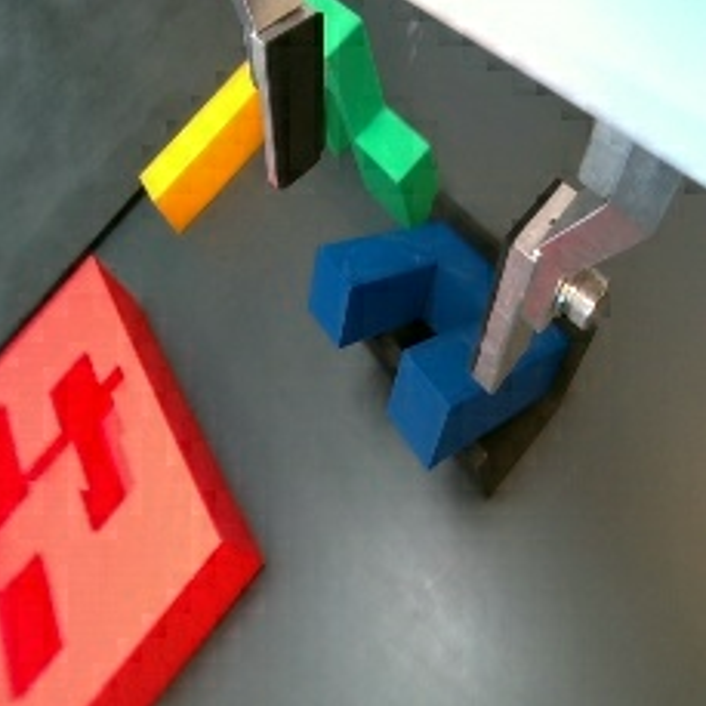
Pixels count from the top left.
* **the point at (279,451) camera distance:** 33.0 cm
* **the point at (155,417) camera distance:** 30.5 cm
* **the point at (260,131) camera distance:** 44.2 cm
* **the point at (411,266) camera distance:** 26.6 cm
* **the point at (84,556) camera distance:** 28.6 cm
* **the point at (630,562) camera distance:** 24.2 cm
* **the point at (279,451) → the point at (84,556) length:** 12.4 cm
